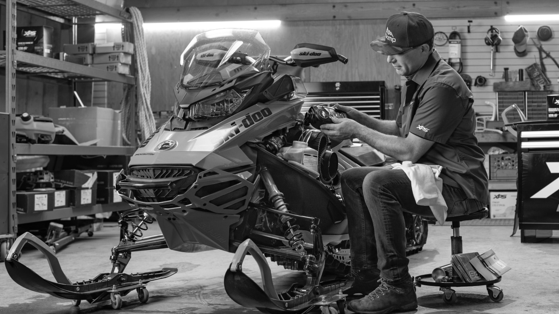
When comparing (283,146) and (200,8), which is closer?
(283,146)

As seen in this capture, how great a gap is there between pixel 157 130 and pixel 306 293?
1021 millimetres

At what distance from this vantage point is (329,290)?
2602mm

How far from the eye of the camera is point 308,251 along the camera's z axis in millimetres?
2539

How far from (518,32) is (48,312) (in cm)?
613

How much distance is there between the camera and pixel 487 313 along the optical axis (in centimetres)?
254

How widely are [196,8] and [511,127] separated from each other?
436 centimetres

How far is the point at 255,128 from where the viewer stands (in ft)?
8.52

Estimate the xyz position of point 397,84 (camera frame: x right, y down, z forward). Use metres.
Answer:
(1.47, -0.91, 7.36)

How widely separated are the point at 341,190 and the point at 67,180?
3.10 metres

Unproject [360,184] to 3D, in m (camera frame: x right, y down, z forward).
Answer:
(0.36, 0.12, 2.61)

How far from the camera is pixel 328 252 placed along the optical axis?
10.4 feet

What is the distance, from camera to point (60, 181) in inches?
201

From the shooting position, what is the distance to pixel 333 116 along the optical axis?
270 cm

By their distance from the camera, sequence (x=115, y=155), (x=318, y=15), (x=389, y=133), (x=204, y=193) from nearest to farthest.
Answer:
(x=204, y=193)
(x=389, y=133)
(x=115, y=155)
(x=318, y=15)

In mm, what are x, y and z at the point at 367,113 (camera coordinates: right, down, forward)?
(1059, -523, 7073)

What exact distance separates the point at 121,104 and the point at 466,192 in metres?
5.31

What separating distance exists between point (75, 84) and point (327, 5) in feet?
10.6

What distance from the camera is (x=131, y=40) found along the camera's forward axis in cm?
641

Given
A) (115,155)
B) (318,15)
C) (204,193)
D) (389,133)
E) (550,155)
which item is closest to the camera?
(204,193)

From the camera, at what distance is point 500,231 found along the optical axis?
5.61m

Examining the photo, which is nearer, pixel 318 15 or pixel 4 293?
pixel 4 293

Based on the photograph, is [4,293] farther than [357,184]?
Yes
